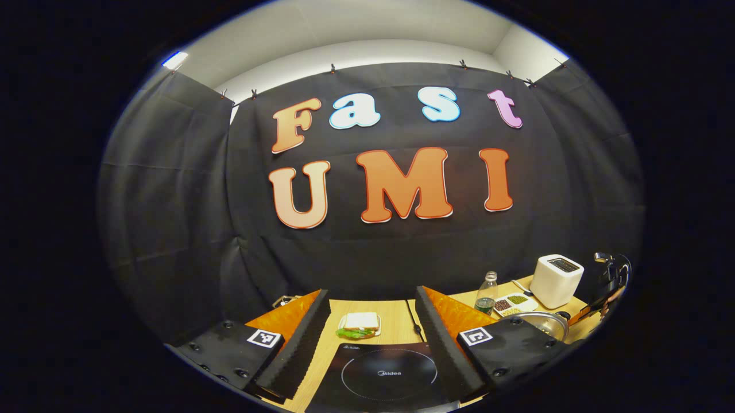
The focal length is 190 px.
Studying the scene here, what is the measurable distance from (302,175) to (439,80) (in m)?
0.84

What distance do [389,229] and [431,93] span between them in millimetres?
713

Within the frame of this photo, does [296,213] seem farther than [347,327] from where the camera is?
Yes

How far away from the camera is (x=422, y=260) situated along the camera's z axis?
65.9cm

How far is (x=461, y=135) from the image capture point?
0.62 meters

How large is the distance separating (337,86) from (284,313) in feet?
3.23

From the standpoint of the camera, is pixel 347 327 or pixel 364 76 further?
pixel 364 76

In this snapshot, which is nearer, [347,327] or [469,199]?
[347,327]

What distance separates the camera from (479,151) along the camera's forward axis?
60.7 centimetres

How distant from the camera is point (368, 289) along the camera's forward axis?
0.70 metres

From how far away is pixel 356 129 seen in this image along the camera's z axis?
0.69 meters

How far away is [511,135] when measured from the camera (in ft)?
1.89

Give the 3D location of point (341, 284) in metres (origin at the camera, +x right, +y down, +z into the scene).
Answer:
(-0.109, 0.374, 0.719)

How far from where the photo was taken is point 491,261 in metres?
0.61

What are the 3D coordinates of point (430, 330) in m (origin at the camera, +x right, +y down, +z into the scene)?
(0.038, 0.084, 0.082)

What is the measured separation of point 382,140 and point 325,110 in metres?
0.33

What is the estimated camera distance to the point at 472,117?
607mm

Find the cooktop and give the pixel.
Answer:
(382, 373)

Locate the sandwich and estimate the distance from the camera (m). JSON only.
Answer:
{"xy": [360, 324], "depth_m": 0.428}
